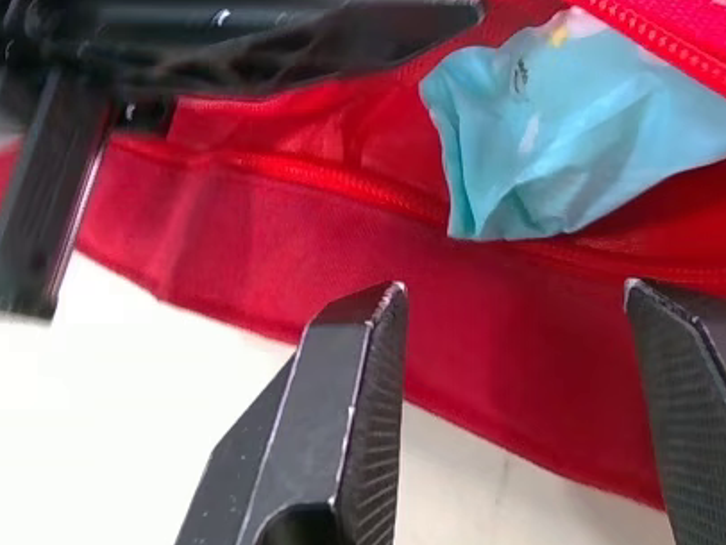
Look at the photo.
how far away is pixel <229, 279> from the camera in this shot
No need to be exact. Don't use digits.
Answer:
sixteen centimetres
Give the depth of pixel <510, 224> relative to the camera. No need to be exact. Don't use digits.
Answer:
eleven centimetres
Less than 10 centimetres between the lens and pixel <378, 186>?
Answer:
no
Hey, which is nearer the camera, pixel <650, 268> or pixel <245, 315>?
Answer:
pixel <650, 268>
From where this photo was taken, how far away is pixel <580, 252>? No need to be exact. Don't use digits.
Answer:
eleven centimetres
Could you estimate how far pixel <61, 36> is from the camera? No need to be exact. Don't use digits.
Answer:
twelve centimetres
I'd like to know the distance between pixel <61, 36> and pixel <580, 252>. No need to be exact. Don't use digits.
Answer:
nine centimetres
